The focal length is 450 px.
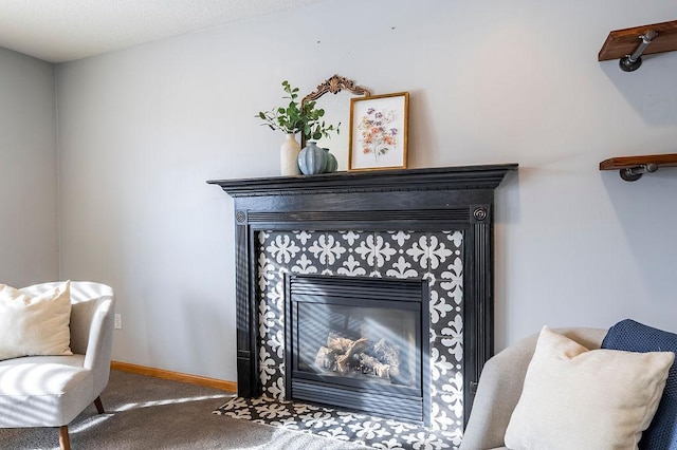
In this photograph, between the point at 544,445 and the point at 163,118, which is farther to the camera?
the point at 163,118

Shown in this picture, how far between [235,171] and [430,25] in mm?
1516

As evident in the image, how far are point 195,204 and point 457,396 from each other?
212cm

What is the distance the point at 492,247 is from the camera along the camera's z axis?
2.32 meters

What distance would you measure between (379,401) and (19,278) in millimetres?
2959

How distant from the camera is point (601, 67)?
7.06 ft

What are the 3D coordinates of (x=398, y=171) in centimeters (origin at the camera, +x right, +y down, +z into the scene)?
(32, -28, 239)

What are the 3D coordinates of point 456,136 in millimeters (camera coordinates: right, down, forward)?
(642, -481, 2436)

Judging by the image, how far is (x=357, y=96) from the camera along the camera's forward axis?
265 centimetres

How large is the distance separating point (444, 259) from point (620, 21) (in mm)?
1419

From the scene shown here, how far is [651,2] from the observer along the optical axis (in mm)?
2080

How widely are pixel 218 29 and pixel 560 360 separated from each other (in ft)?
9.38

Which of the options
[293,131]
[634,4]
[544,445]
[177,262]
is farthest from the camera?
[177,262]

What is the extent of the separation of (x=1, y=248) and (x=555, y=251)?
383 centimetres

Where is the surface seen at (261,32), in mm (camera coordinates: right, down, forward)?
(-502, -1262, 2926)

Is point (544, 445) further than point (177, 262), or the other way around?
point (177, 262)

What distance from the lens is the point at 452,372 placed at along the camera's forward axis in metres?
2.43

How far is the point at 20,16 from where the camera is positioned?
2891 mm

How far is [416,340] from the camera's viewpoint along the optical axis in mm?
2559

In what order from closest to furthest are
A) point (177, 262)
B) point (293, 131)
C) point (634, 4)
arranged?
1. point (634, 4)
2. point (293, 131)
3. point (177, 262)

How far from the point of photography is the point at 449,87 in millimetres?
2445

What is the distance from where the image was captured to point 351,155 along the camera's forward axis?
8.66ft

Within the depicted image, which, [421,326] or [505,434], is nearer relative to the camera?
[505,434]
